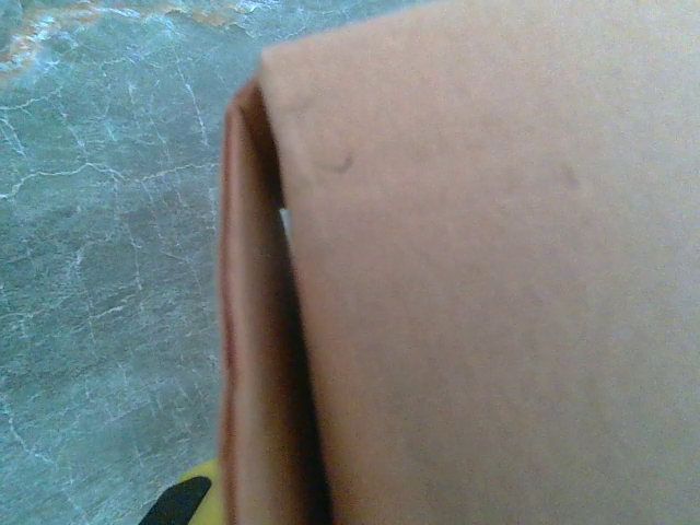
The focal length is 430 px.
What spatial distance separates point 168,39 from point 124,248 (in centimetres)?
7.5

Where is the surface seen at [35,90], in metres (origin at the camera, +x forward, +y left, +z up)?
(0.124, 0.090, 0.051)

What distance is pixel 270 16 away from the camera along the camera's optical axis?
17.6cm

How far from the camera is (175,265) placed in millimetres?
152

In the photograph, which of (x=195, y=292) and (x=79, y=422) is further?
(x=195, y=292)

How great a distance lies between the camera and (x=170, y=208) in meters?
0.150

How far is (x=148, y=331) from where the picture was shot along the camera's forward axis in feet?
0.479

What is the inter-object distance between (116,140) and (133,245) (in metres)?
0.034

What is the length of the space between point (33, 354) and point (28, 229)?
0.037 meters

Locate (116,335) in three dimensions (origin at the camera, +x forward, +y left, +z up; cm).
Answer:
(14.0, 7.5, -2.3)

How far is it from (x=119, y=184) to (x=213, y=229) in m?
0.035

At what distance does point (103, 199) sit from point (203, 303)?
49mm

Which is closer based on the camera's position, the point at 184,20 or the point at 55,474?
the point at 55,474

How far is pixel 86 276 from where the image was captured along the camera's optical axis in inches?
5.27

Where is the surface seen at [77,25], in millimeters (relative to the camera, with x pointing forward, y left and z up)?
(131, 82, 73)

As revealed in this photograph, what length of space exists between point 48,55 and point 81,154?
29mm

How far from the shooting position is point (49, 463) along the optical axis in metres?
0.128

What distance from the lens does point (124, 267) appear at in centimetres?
14.1

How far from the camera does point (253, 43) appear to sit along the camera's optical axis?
171mm

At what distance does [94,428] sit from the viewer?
5.34 inches

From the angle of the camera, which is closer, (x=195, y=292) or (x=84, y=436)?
(x=84, y=436)
